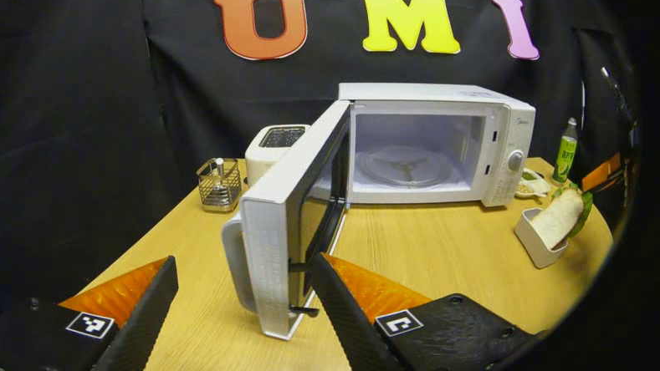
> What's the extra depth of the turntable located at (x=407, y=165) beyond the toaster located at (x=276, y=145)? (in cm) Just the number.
14.9
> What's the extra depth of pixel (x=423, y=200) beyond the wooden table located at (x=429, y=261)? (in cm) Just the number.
13.3
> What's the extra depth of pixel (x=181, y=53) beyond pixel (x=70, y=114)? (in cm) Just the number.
19.6
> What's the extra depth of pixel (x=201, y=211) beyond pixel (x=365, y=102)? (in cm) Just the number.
8.3
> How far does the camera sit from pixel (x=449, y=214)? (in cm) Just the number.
51.5
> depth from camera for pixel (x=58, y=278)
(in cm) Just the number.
47.9
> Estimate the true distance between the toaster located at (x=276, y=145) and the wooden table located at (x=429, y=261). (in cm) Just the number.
34.6
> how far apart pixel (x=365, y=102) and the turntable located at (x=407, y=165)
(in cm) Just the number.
24.7
